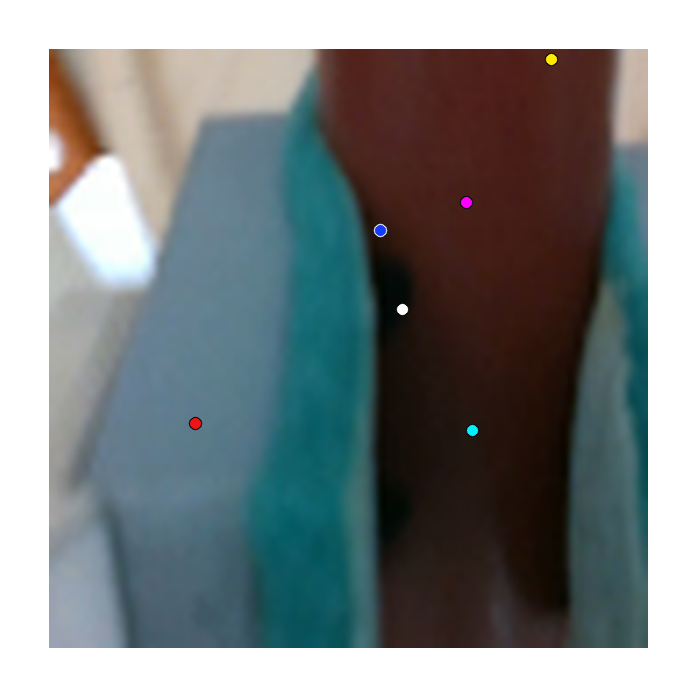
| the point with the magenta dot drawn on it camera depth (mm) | 69 |
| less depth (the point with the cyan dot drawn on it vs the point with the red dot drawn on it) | point with the red dot drawn on it |
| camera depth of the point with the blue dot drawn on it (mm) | 72 |
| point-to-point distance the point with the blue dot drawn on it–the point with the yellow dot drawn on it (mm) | 17 |
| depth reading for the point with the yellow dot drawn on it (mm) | 67 |
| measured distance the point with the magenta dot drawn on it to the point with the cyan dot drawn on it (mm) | 15 |
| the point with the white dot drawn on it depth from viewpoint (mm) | 73 |
